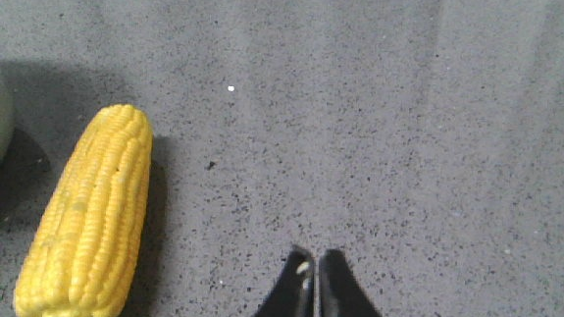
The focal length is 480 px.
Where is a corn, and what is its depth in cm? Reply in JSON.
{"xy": [73, 286], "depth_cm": 22.1}
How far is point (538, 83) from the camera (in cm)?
41.8
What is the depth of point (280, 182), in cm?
32.8
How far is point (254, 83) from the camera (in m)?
0.419
